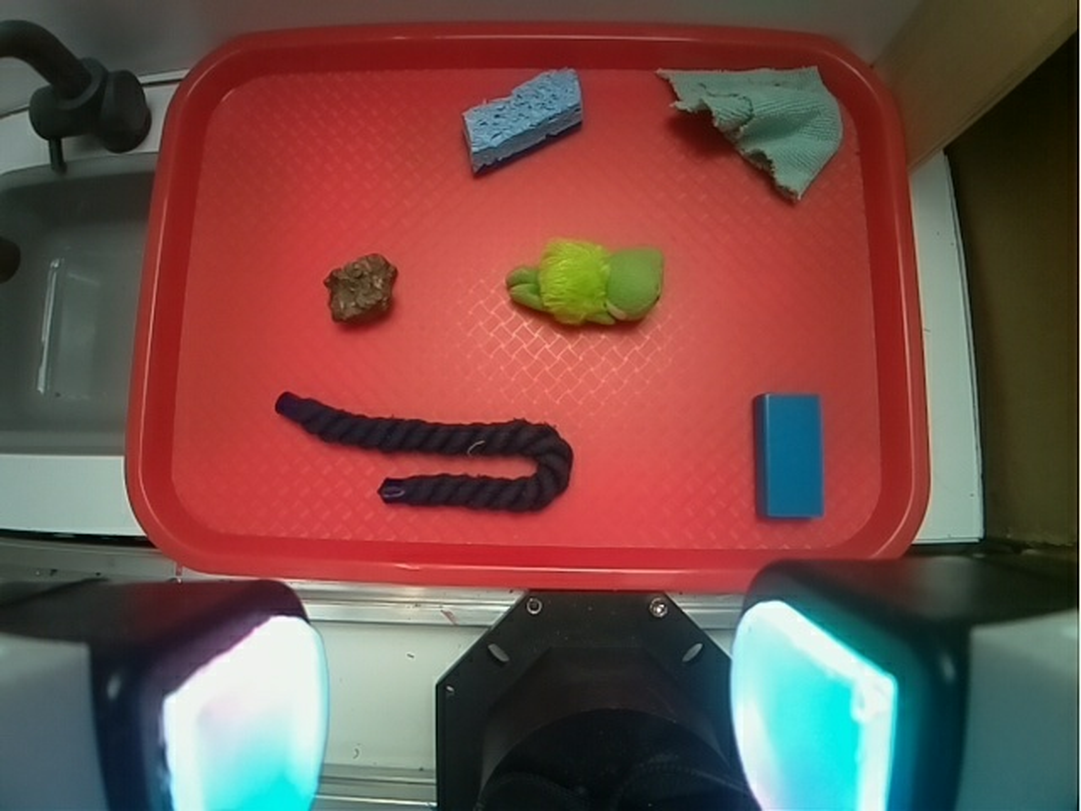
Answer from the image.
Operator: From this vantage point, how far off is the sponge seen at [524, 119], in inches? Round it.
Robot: Roughly 11 in from the viewpoint.
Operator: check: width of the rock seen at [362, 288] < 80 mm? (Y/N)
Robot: Y.
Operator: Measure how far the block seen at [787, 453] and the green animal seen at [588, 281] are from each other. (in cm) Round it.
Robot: 13 cm or so.
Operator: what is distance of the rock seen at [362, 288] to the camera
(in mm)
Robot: Approximately 288 mm.
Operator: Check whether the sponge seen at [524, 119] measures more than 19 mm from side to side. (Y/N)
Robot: Y.
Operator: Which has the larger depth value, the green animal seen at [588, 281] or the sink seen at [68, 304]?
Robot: The sink is farther.
